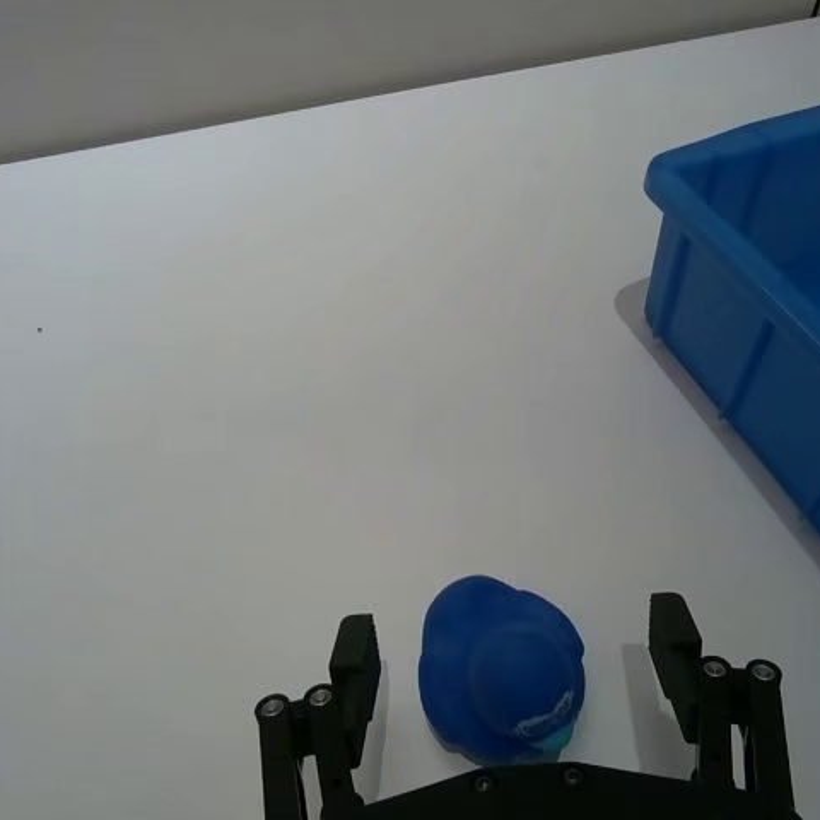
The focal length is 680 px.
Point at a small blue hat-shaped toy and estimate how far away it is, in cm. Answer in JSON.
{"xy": [503, 672], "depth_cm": 16.4}
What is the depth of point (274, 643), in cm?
20.5
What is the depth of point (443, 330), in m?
0.28
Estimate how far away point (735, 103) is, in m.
0.40
